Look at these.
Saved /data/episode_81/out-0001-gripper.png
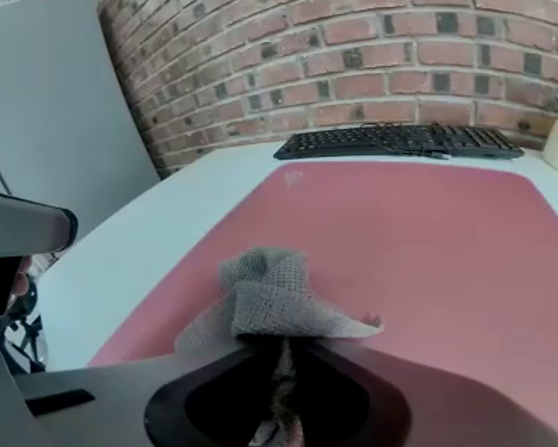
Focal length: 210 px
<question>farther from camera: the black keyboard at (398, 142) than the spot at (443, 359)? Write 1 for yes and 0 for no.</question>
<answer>1</answer>
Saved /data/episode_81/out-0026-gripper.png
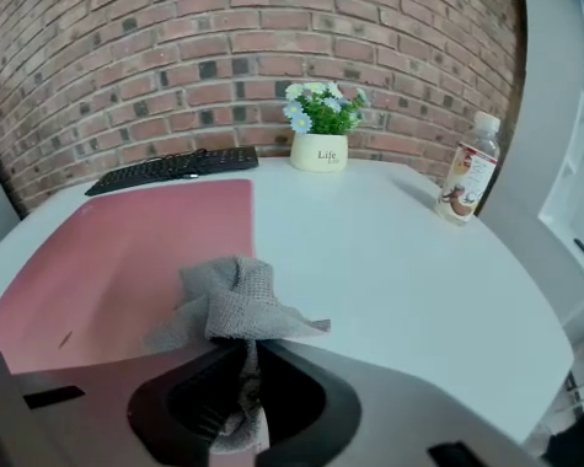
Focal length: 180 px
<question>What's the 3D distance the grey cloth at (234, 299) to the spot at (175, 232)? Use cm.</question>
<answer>16 centimetres</answer>
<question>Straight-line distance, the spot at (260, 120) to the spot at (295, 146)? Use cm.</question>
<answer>14 centimetres</answer>
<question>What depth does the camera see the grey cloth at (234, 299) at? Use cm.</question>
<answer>10 centimetres</answer>
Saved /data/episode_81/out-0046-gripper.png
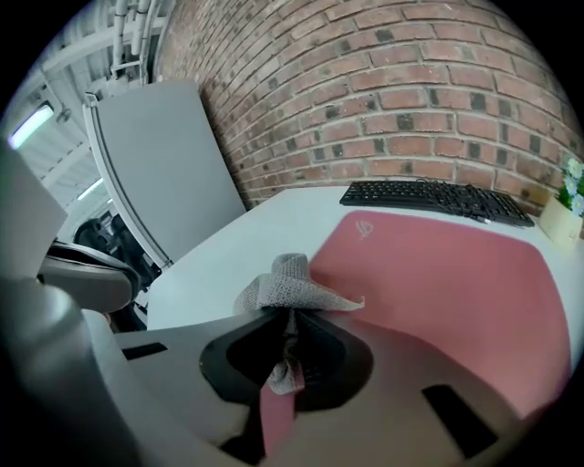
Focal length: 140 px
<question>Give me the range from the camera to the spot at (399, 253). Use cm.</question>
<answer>15 centimetres</answer>
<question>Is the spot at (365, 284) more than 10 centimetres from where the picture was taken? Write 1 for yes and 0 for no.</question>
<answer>1</answer>
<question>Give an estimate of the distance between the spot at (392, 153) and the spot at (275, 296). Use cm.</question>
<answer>42 centimetres</answer>
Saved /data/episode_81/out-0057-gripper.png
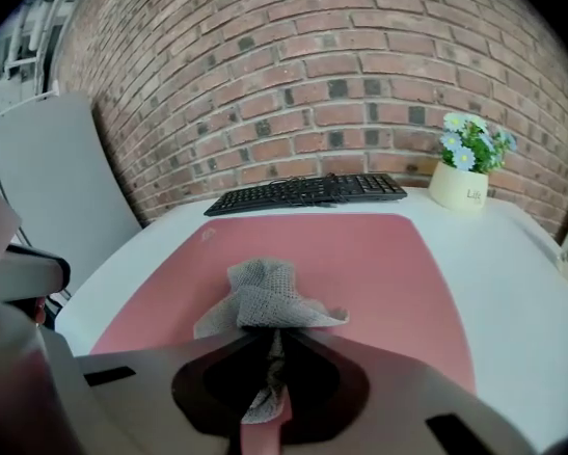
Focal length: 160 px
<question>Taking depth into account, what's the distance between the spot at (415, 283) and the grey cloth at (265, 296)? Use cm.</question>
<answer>15 centimetres</answer>
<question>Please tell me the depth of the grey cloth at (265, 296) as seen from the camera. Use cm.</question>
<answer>10 centimetres</answer>
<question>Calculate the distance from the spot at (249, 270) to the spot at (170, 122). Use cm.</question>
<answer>59 centimetres</answer>
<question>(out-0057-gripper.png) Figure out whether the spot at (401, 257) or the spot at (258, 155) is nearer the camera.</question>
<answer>the spot at (401, 257)</answer>
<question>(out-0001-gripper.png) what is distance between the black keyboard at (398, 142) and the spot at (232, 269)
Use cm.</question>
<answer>33 centimetres</answer>
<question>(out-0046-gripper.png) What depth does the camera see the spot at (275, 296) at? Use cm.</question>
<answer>10 centimetres</answer>
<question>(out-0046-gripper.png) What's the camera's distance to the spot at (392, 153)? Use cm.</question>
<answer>28 centimetres</answer>
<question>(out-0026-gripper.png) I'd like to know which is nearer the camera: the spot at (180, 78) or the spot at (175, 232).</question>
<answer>the spot at (175, 232)</answer>
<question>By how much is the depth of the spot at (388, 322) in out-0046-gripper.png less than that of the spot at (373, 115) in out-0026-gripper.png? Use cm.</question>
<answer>38 centimetres</answer>
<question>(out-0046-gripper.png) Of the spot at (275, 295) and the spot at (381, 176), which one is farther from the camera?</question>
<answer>the spot at (381, 176)</answer>
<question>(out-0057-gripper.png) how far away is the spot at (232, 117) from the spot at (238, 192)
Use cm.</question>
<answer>21 centimetres</answer>
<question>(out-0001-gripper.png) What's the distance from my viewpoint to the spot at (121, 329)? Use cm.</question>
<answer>16 centimetres</answer>
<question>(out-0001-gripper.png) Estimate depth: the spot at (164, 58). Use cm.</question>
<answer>53 centimetres</answer>
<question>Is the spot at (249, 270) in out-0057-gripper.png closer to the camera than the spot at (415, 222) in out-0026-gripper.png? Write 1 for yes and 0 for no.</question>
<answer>1</answer>
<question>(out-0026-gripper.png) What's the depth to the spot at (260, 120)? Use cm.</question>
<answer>43 centimetres</answer>
